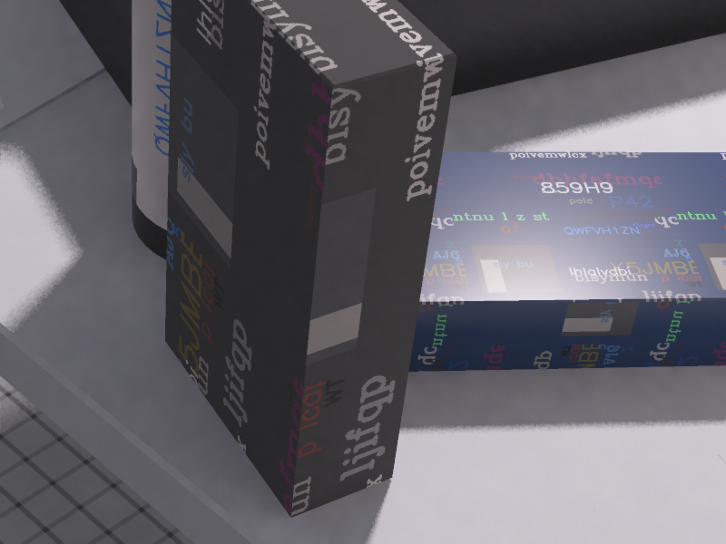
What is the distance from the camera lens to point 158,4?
564 millimetres

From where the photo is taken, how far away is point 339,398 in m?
0.516

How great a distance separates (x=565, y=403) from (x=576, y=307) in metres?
0.036

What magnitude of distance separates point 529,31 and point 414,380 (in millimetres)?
204

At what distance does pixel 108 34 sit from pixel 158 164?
0.123m

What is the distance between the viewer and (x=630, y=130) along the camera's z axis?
729 mm

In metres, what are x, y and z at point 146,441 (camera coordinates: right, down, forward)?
(-0.074, 0.058, 0.563)

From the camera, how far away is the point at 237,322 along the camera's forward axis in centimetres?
53.4

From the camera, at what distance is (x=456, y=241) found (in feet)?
1.985

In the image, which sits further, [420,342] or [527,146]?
[527,146]

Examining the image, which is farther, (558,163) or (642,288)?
(558,163)

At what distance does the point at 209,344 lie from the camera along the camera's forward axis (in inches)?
22.13

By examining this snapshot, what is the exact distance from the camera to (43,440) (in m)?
1.438

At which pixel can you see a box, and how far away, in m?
(302, 226), 0.471 m

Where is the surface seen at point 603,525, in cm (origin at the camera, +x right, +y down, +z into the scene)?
(8.1, 8.5, 55.4)

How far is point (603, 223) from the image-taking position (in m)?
0.621

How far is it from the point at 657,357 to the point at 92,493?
0.871 metres

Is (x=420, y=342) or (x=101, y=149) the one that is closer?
(x=420, y=342)
